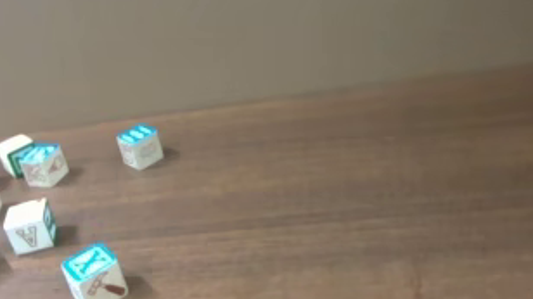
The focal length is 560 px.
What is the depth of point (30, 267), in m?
0.43
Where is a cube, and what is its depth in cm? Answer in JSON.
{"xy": [92, 270], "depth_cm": 36.1}
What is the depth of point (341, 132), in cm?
53.5
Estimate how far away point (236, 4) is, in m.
0.59
